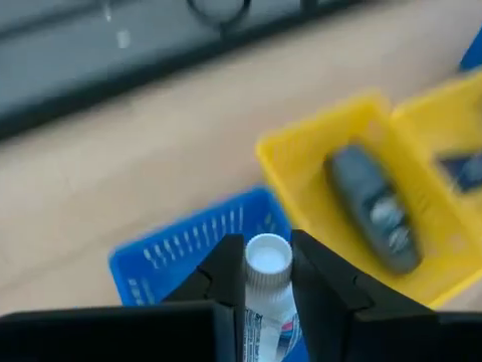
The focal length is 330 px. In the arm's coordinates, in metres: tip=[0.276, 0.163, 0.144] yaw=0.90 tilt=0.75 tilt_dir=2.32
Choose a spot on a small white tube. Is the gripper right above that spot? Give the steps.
Small white tube: pixel (268, 287)
Spot straight below the gripper: (268, 241)
Error right in the image ~ -0.004 m
Error up in the image ~ -0.016 m
Image right, in the arm's axes = (cos(yaw), sin(yaw)) = (cos(0.90), sin(0.90)) = (0.622, 0.783)
Image up, in the arm's axes = (-sin(yaw), cos(yaw)) = (-0.783, 0.622)
Move = error right * image right + error up * image up = -0.004 * (0.622, 0.783) + (-0.016) * (-0.783, 0.622) = (0.010, -0.013) m
Goal = tip + move = (0.276, 0.163) + (0.010, -0.013) = (0.286, 0.150) m
Length of the move = sqrt(0.010**2 + (-0.013)**2) = 0.016 m
Lined up (within 0.02 m)? 0.016 < 0.02, so yes
